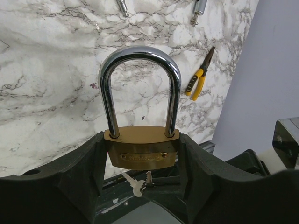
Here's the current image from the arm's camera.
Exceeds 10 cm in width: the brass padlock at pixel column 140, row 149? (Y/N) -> N.
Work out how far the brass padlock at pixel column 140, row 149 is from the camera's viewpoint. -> Roughly 0.137 m.
